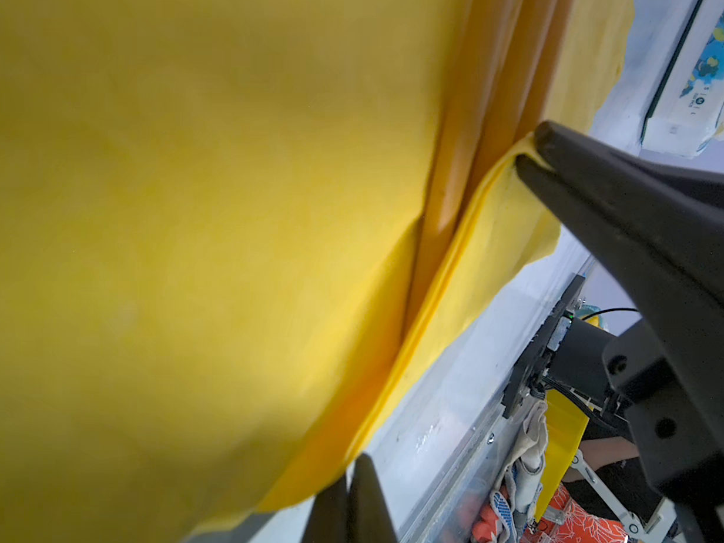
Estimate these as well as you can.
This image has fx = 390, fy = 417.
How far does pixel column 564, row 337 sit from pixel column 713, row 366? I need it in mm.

345 millimeters

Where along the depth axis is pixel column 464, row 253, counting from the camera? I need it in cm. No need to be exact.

10 centimeters

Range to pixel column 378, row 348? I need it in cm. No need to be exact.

9 centimeters

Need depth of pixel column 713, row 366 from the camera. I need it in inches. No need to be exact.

3 inches

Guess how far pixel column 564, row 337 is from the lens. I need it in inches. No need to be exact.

16 inches

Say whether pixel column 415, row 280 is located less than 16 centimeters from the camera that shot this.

yes

